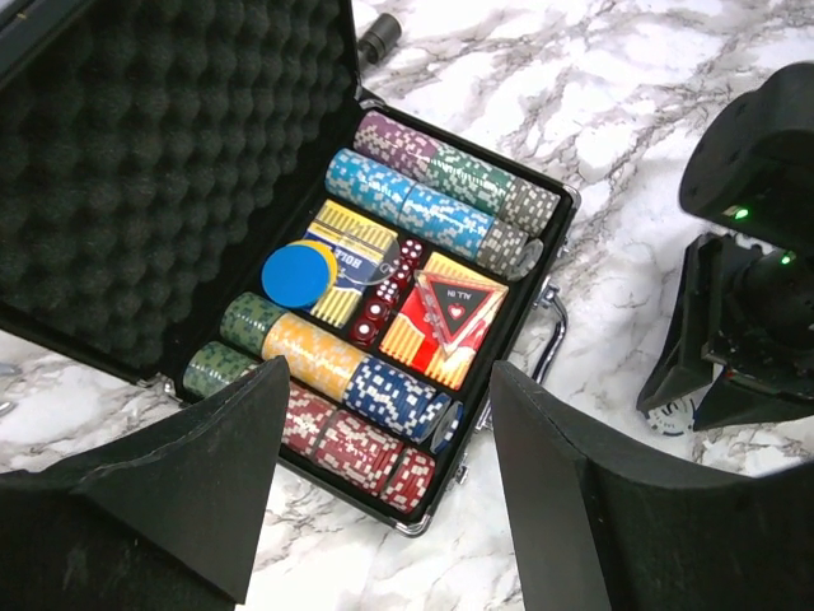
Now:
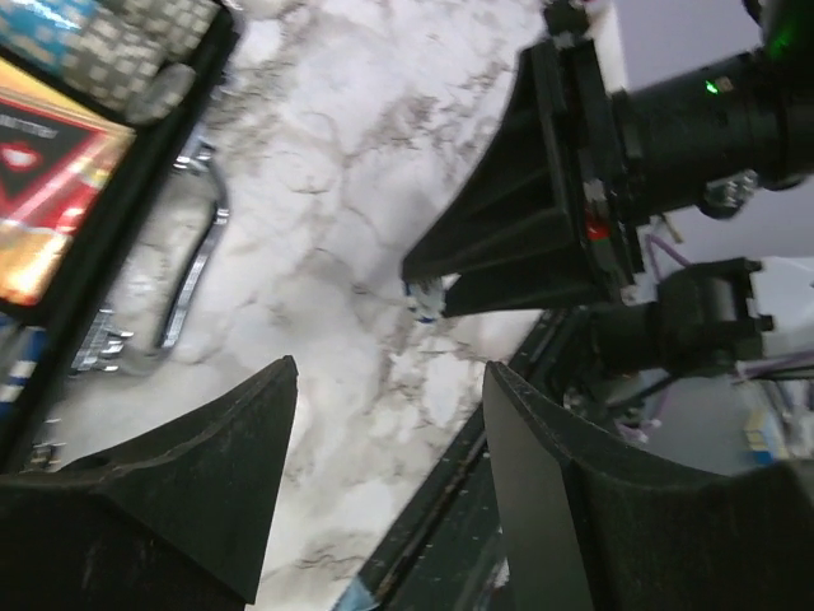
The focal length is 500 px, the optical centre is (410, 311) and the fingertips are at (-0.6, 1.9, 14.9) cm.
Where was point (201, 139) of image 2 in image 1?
[548, 284]
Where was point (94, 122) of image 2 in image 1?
[490, 285]
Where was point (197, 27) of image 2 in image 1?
[547, 215]
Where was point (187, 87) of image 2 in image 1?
[539, 255]
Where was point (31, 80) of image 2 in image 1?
[462, 267]
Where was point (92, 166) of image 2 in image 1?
[488, 310]
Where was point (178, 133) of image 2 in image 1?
[534, 285]
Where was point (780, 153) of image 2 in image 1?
out of view
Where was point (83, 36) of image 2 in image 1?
[486, 240]
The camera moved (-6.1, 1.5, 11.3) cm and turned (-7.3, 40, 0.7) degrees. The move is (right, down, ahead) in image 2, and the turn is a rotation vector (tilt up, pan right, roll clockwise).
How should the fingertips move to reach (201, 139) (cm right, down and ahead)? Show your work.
In image 1: (548, 284)
Lens distortion: small
With the camera's turn undone = (548, 284) rotated by (7.3, -40, -0.7) degrees = (179, 213)
Shift in y = 213 - 139 = 74 px
Pixels from centre = 213 - 311 = -98 px
Depth = (focal length * move down - pixels from centre * move ahead) / shift = (500 * 1.5 - (-98) * 11.3) / 74 = (750 - (-1107.4)) / 74 = 1857.4 / 74 = 25.1 cm
Right of the camera = (x - centre x) * depth / focal length = (201 - 410) * 25.1 / 500 = -10.5 cm
Down from the camera = (y - centre y) * depth / focal length = (139 - 311) * 25.1 / 500 = -8.6 cm
From the fingertips = (right, down, depth) - fingertips = (-10.5, -8.6, 25.1) - (-0.6, 1.9, 14.9) = (-9.9, -10.5, 10.2) cm
Is that point where the fingertips would close? no
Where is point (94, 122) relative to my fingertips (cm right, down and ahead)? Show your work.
In image 1: (490, 285)
Lens distortion: small
With the camera's turn undone = (490, 285) rotated by (7.3, -40, -0.7) degrees = (107, 210)
Shift in y = 210 - 122 = 88 px
Pixels from centre = 210 - 311 = -101 px
Depth = (focal length * move down - pixels from centre * move ahead) / shift = (500 * 1.5 - (-101) * 11.3) / 88 = (750 - (-1141.3)) / 88 = 1891.3 / 88 = 21.5 cm
Right of the camera ≈ -13.8 cm
Down from the camera ≈ -8.2 cm
From the fingertips = (right, down, depth) - fingertips = (-13.8, -8.2, 21.5) - (-0.6, 1.9, 14.9) = (-13.2, -10.1, 6.6) cm
Is that point where the fingertips would close? no
